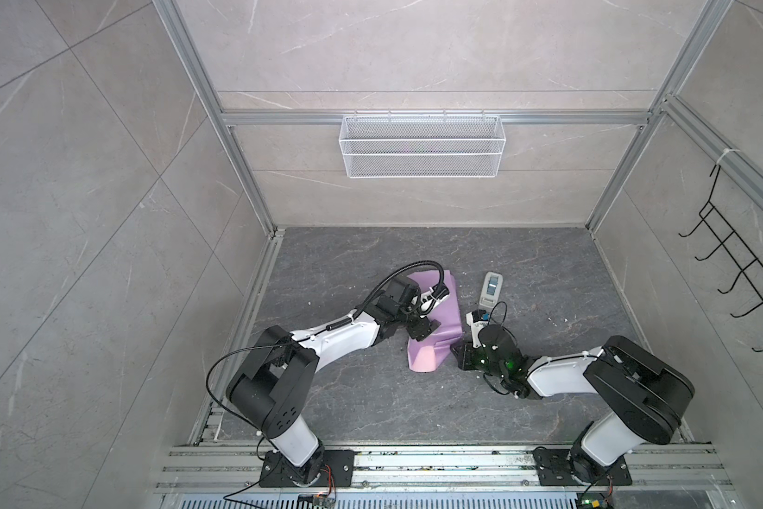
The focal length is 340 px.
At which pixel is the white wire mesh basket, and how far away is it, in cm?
(473, 149), 90.3 cm
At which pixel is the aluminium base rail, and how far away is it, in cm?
(387, 479), 74.1 cm
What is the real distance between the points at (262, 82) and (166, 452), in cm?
91.5
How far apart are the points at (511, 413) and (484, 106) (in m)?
0.80
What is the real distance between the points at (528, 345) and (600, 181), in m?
0.60
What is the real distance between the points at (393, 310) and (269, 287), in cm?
54.7
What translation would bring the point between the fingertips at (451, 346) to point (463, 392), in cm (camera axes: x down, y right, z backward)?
10.2, 2.4, 5.6
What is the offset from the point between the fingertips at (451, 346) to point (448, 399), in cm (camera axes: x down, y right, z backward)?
11.5, -1.6, 6.7
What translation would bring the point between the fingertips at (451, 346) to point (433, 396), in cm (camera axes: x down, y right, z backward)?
10.9, -5.2, 6.1
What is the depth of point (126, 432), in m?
0.66
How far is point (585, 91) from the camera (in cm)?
89.1
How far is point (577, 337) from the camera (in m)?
0.96
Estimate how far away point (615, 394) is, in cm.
47.0
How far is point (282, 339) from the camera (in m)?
0.49
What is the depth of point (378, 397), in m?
0.85
